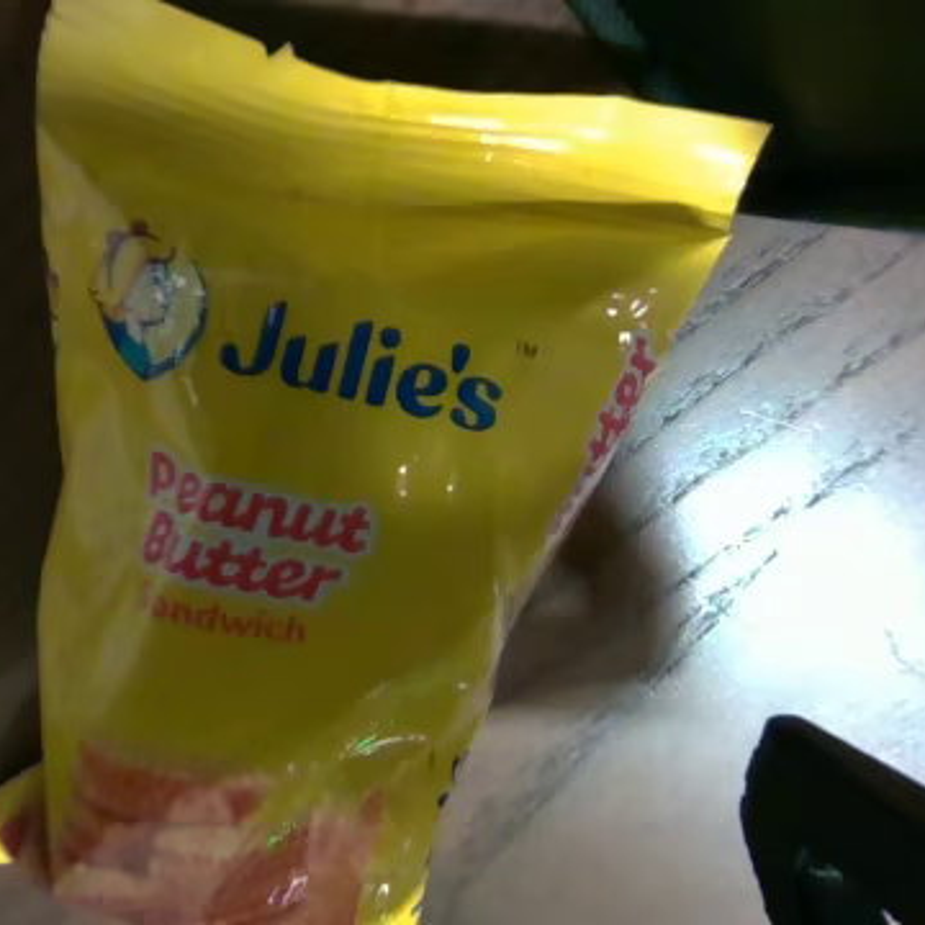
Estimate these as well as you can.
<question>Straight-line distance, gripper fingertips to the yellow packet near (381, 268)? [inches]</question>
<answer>Distance is 2.2 inches.</answer>
